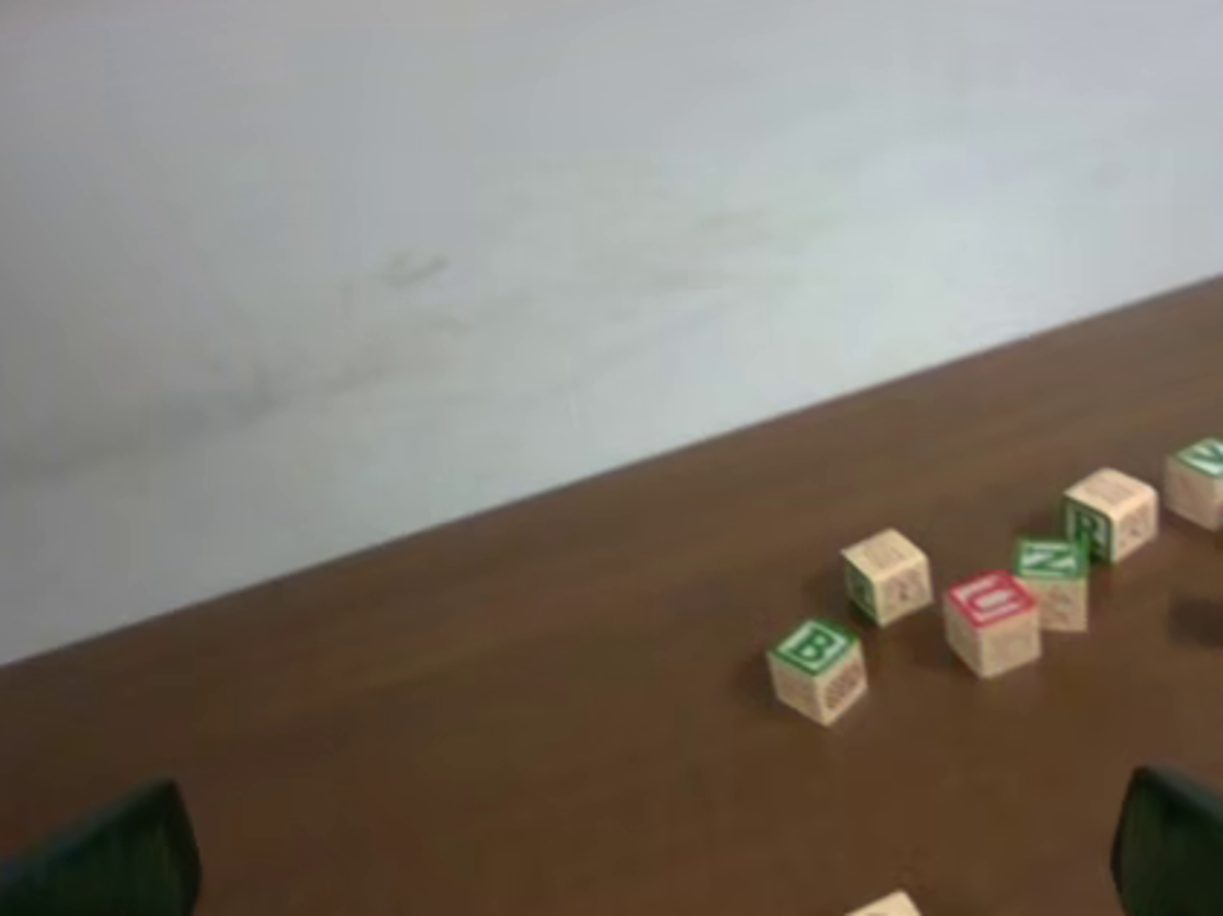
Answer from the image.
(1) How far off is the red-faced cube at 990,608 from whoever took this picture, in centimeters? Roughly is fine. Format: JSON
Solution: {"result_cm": 41}
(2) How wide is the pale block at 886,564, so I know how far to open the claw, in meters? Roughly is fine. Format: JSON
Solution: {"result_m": 0.04}
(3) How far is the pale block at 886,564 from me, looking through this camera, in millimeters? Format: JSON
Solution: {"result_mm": 450}
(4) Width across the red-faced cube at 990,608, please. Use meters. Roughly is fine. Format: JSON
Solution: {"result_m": 0.04}
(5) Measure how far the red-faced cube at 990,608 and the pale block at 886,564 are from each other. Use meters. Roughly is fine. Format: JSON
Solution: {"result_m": 0.06}
